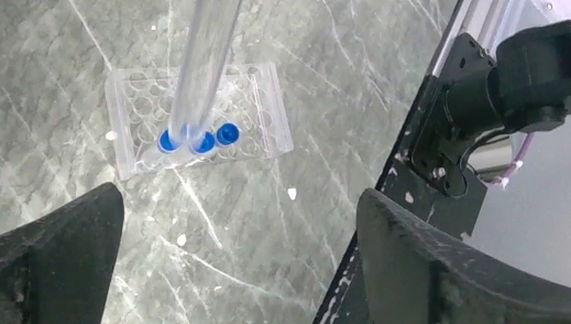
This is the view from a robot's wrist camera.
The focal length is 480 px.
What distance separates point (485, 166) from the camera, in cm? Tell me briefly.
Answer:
Measured from the camera, point (485, 166) is 53.8 centimeters away.
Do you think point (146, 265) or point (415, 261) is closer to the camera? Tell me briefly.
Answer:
In the depth comparison of point (146, 265) and point (415, 261), the closer one is point (415, 261).
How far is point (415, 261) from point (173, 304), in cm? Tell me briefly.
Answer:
Going straight from point (415, 261) to point (173, 304) covers 28.9 centimeters.
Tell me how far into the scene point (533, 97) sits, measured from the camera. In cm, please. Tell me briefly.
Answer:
Seen from the camera, point (533, 97) lies at a depth of 42.3 centimeters.
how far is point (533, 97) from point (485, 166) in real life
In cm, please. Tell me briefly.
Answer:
Measured point to point, point (485, 166) and point (533, 97) are 13.0 centimeters apart.
